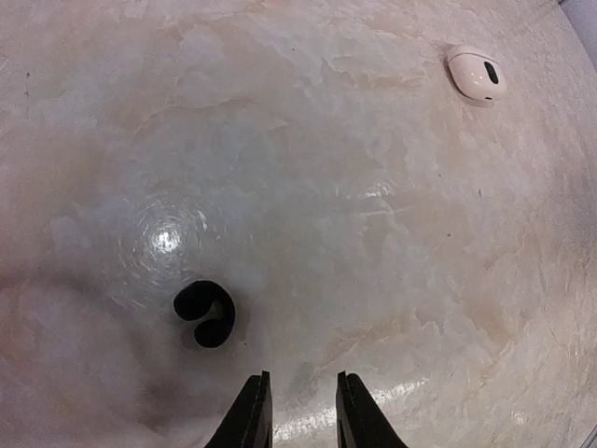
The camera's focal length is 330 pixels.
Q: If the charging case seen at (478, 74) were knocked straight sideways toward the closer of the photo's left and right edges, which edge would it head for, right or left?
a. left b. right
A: b. right
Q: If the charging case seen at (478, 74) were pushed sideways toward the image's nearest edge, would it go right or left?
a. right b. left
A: a. right
